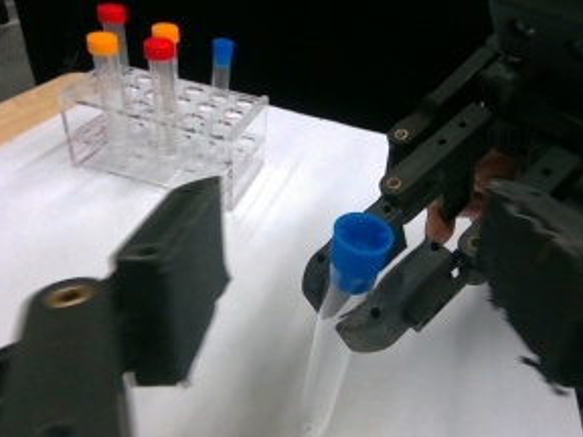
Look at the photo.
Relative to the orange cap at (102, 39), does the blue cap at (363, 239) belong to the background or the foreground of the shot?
the foreground
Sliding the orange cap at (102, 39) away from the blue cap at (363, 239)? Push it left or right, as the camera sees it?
left
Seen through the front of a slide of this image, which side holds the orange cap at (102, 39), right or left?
left
